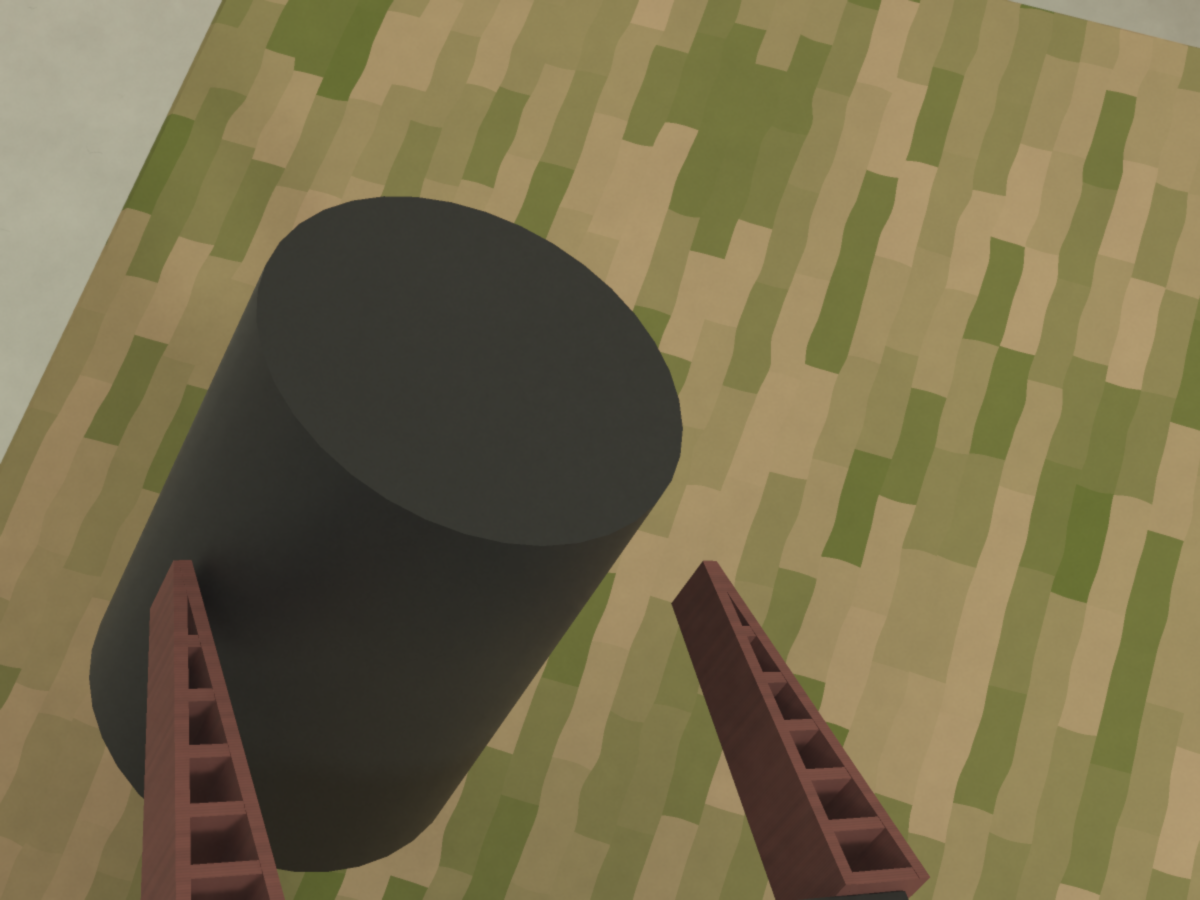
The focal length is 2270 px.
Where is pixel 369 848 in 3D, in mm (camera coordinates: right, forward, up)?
(-44, 431, -76)

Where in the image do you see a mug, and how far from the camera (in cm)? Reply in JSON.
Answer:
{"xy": [394, 511], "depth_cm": 35.7}

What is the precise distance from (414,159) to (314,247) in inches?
8.13

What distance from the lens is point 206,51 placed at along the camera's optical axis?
1.979 ft

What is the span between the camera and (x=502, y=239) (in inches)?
16.06

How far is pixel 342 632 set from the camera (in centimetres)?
37.8

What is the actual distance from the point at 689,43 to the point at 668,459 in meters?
0.240

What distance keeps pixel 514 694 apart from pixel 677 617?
52mm

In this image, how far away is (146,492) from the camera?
548 mm

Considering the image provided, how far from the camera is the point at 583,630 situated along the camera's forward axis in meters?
0.531

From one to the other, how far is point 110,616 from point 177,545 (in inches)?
1.67

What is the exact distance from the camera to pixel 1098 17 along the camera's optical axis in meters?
1.418

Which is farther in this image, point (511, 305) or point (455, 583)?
point (511, 305)

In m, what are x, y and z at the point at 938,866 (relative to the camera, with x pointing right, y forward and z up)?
(0.075, 0.506, -0.093)

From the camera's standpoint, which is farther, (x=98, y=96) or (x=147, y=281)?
(x=98, y=96)

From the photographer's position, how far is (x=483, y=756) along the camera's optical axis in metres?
0.518

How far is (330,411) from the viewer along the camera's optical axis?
1.189 feet
